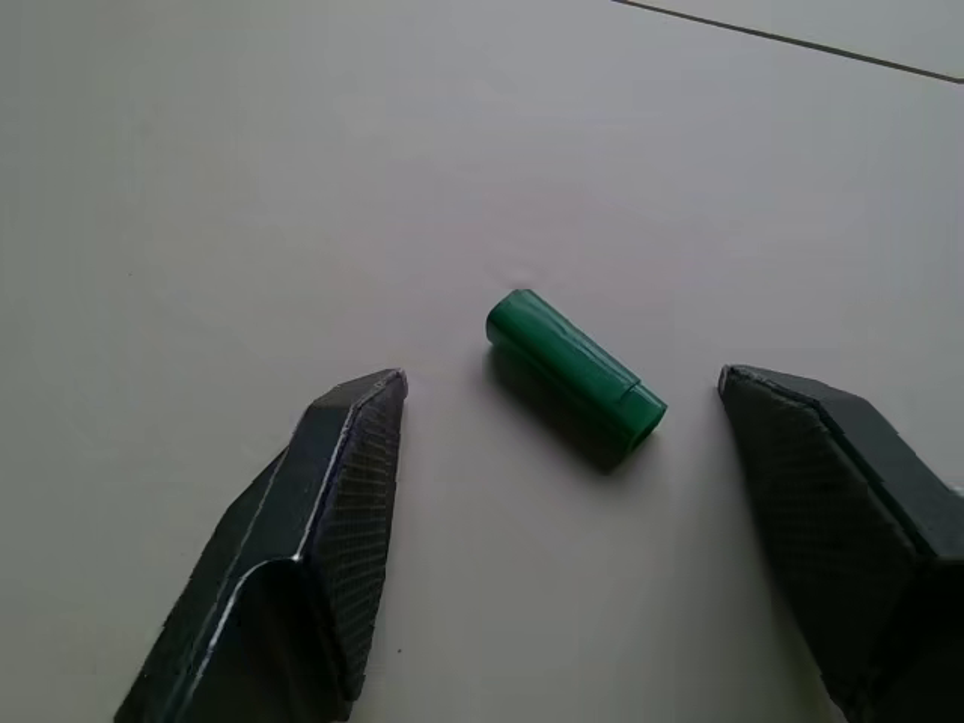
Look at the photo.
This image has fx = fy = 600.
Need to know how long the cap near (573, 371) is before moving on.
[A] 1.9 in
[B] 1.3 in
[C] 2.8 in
B
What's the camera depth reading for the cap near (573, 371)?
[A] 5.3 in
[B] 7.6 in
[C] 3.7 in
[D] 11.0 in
C
